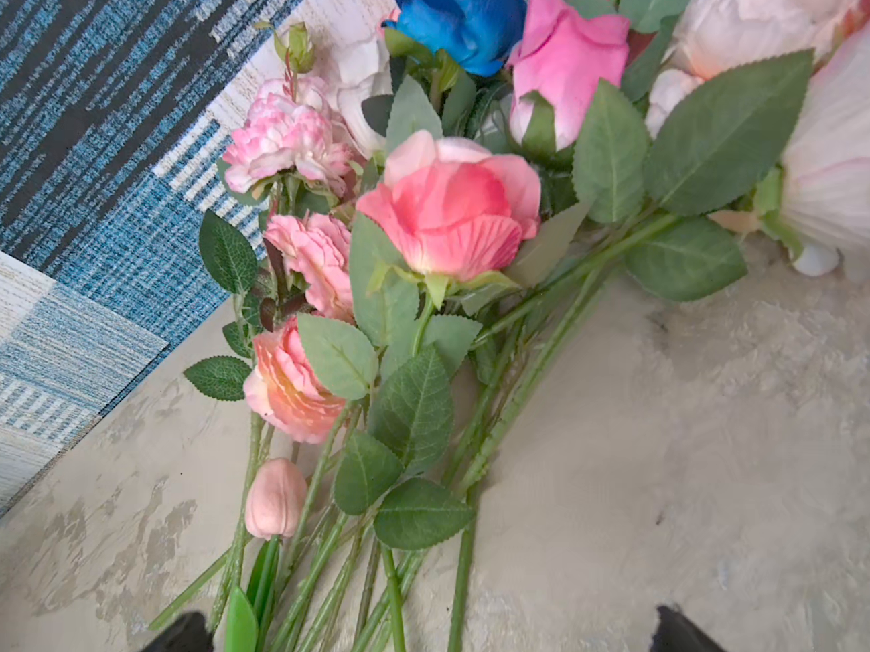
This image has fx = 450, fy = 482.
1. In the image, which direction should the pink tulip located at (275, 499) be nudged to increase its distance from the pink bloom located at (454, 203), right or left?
left
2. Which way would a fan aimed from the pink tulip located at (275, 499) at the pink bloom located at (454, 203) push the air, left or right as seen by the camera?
right
